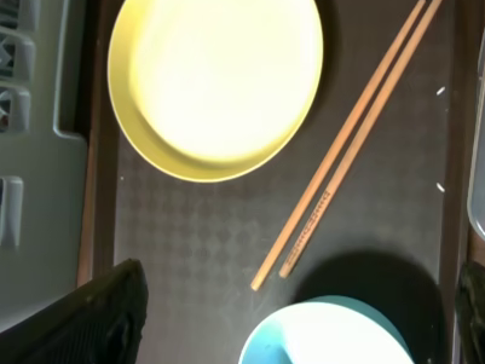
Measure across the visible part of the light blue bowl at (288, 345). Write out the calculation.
Actual span ≈ 9.4 cm
Edges: (252, 333), (398, 333)
Apparent span = 398 − 252 = 146 px
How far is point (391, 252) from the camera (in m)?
0.269
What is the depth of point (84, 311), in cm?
6.9
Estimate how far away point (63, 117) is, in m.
0.337
